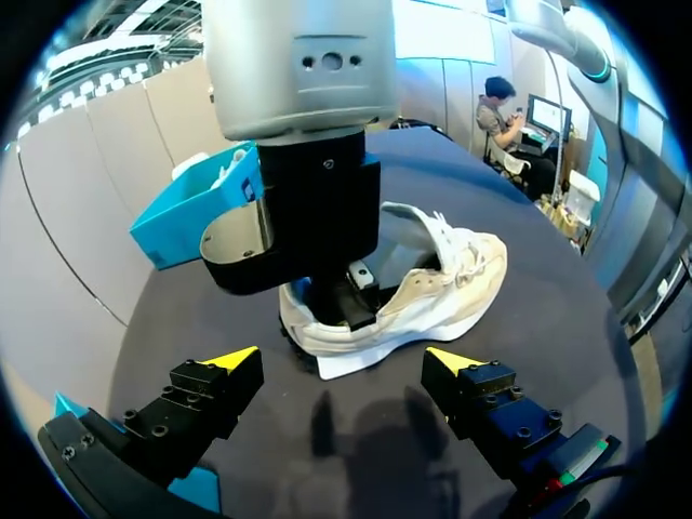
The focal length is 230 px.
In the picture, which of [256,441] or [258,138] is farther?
[256,441]

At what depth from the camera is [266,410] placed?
0.21 metres

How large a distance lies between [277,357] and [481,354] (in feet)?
0.81

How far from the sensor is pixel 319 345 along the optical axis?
0.642ft

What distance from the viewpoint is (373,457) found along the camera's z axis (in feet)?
0.54

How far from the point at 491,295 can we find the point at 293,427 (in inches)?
10.58

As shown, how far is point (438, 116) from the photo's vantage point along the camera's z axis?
5.568 ft

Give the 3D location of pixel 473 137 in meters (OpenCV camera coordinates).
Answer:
(1.260, -1.241, 1.716)

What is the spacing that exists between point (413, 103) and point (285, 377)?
227.3 cm

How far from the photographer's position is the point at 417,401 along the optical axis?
199mm

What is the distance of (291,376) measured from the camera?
242 millimetres

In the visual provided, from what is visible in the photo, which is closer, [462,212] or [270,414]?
[270,414]

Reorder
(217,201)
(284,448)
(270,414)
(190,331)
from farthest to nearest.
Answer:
(217,201)
(190,331)
(270,414)
(284,448)

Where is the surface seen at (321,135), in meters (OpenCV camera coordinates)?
(-0.010, -0.057, 0.089)

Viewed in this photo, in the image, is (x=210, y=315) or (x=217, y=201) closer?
(x=210, y=315)

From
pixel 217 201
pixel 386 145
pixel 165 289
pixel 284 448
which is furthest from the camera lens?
pixel 386 145

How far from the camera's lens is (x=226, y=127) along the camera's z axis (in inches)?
3.03

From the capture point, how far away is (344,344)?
193 mm

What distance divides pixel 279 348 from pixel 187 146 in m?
2.60

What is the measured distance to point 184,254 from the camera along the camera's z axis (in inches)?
16.91

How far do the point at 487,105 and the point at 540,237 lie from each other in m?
1.71

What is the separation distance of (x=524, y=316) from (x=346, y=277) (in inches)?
10.23

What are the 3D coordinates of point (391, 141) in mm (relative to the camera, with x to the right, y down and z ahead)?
(179, -460, 748)
